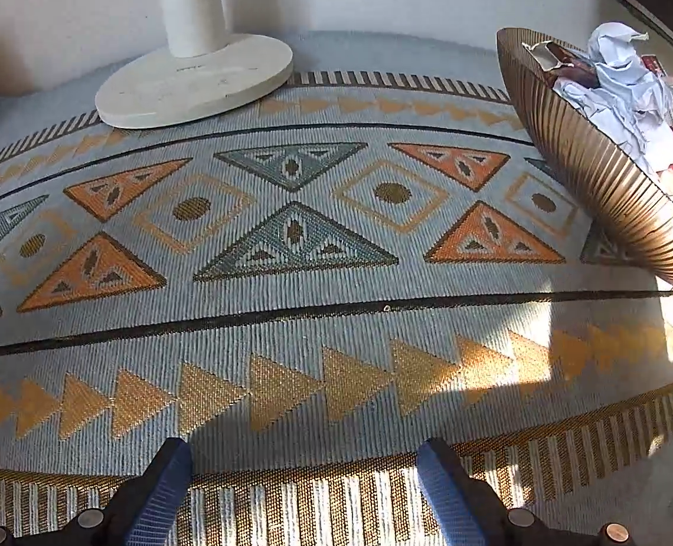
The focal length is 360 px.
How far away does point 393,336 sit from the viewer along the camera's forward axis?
14.9cm

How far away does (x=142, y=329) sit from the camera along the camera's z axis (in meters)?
0.139

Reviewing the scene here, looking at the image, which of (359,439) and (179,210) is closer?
(359,439)

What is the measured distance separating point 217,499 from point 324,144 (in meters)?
0.201

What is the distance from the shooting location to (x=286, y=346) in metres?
0.141

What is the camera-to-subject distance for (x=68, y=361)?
12.6cm

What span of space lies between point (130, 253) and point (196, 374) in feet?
0.251

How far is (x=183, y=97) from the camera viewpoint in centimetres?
22.9

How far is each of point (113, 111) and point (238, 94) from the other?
94 mm

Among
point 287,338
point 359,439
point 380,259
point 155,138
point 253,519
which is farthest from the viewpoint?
point 155,138

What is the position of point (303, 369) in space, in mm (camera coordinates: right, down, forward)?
(-12, 37, 136)

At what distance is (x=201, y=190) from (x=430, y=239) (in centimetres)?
12.5

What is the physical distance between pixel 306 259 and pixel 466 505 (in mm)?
123

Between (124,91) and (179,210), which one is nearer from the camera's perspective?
(179,210)

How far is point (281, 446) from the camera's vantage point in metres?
0.118

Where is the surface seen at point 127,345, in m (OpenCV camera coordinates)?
(-0.088, 0.028, 0.134)

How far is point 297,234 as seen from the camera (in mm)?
176

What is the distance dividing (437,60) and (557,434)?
376mm

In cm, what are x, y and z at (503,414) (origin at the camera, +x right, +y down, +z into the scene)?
(7.2, 5.5, 13.3)

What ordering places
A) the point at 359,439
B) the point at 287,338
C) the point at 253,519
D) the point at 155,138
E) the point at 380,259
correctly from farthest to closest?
the point at 155,138, the point at 380,259, the point at 287,338, the point at 359,439, the point at 253,519

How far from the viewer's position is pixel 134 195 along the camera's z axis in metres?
0.185

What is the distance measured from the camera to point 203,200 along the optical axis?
7.28 inches

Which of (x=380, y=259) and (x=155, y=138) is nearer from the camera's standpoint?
(x=380, y=259)
